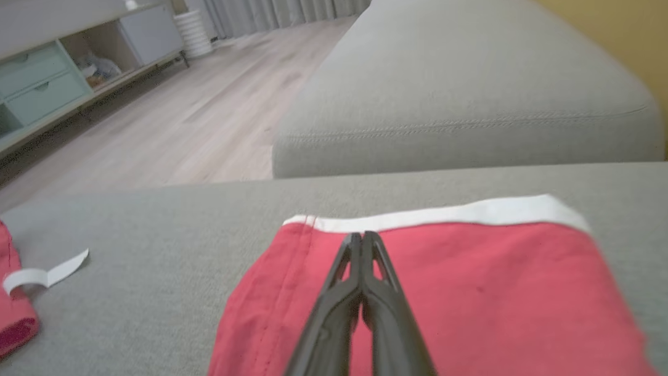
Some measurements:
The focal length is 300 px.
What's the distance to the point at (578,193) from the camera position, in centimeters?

Depth: 19.5cm.

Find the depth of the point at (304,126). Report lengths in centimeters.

I'd say 47.1cm.

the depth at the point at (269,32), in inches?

Roughly 130.8in from the viewpoint.

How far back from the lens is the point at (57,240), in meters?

That's 0.300m.

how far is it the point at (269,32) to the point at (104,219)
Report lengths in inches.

About 135.5in.

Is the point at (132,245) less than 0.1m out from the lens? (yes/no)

no

